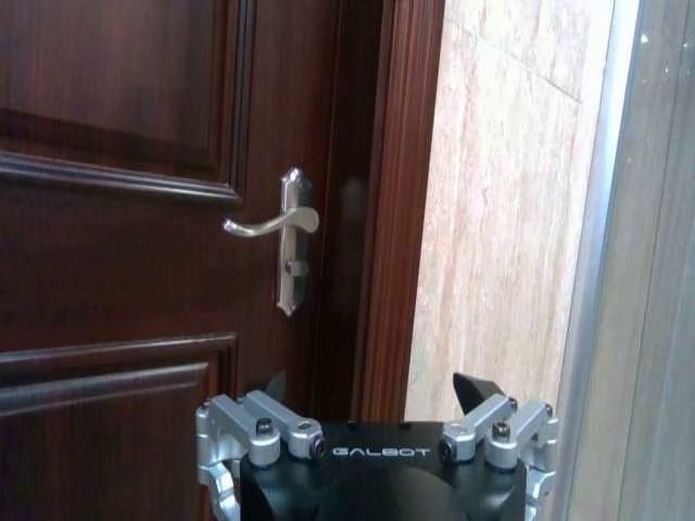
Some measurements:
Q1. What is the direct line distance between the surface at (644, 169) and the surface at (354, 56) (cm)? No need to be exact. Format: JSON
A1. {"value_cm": 63}

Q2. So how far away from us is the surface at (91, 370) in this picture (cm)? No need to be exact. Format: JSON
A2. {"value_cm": 37}

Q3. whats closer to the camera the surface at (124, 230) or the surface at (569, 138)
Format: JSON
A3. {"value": "surface at (124, 230)"}

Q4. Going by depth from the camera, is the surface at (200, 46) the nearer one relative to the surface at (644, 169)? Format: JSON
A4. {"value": true}

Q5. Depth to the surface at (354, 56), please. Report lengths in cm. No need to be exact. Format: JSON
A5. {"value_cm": 46}

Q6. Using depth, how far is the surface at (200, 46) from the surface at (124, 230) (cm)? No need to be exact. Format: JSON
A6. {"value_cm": 17}

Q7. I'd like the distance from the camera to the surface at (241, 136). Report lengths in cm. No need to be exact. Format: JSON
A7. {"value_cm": 43}

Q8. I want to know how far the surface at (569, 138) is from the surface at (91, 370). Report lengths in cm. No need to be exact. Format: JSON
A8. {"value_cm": 80}

